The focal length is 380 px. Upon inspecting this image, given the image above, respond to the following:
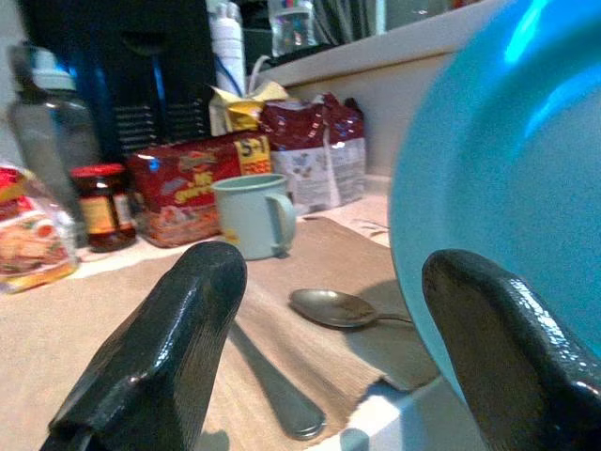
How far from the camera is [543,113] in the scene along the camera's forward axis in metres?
0.176

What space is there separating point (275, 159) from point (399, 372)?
0.389 meters

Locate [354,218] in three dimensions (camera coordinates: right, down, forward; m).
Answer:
(0.069, -0.012, 0.517)

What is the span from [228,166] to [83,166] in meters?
0.195

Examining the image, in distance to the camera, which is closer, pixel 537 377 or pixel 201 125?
pixel 537 377

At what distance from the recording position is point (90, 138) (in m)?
0.518

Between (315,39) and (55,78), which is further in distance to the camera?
(315,39)

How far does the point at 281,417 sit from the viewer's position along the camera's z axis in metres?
0.191

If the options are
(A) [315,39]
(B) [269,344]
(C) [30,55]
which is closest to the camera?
(B) [269,344]

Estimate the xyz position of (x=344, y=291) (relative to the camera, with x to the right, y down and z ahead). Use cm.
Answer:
(3.3, 5.3, 31.2)

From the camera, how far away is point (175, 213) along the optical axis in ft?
1.541

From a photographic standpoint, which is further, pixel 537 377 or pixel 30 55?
pixel 30 55

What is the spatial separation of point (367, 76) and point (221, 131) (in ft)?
0.856

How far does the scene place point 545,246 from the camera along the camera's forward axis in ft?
0.538

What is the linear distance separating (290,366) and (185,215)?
11.89 inches

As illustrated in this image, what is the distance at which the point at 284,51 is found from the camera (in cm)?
78.7

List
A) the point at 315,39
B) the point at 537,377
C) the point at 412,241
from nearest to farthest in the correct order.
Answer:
1. the point at 537,377
2. the point at 412,241
3. the point at 315,39

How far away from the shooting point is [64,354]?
262 millimetres

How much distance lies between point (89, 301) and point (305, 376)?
0.233 metres

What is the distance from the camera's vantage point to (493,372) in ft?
0.236

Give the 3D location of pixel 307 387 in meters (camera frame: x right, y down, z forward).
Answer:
(0.002, 0.087, 0.207)

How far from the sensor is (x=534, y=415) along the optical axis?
0.061m

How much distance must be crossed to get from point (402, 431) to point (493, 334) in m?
0.144
